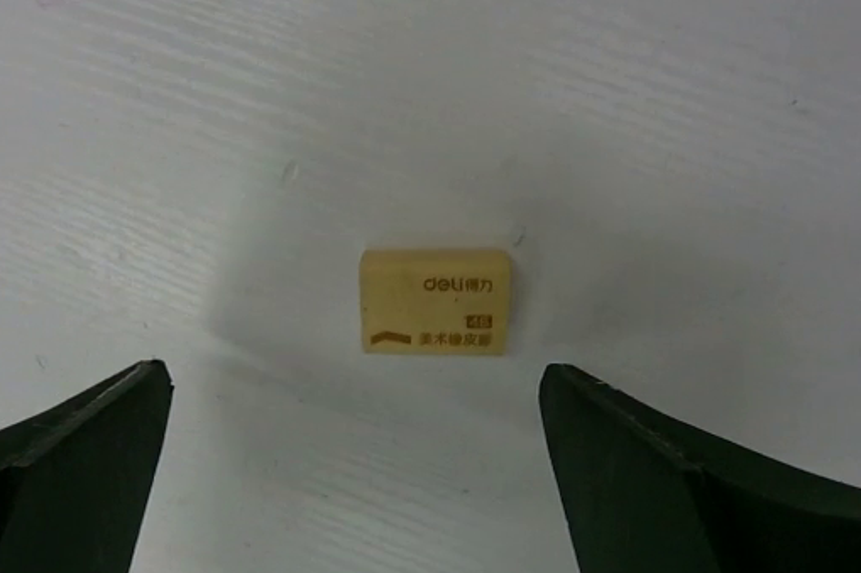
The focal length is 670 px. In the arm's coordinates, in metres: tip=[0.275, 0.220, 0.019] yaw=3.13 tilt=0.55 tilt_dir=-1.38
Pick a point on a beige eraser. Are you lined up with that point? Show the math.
Beige eraser: at (435, 303)
Going straight down, the gripper lands at: (359, 351)
Error right in the image: about 0.018 m
Error up in the image: about 0.017 m
Image right, in the arm's axes = (cos(yaw), sin(yaw)) = (cos(3.13), sin(3.13)) = (-1.000, 0.012)
Image up, in the arm's axes = (-sin(yaw), cos(yaw)) = (-0.012, -1.000)
Move = error right * image right + error up * image up = 0.018 * (-1.000, 0.012) + 0.017 * (-0.012, -1.000) = (-0.018, -0.017) m
Goal = tip + move = (0.275, 0.220) + (-0.018, -0.017) = (0.257, 0.203) m
Length of the move = sqrt((-0.018)^2 + (-0.017)^2) = 0.025 m
Lined up (within 0.02 m)? 0.025 >= 0.02, so no
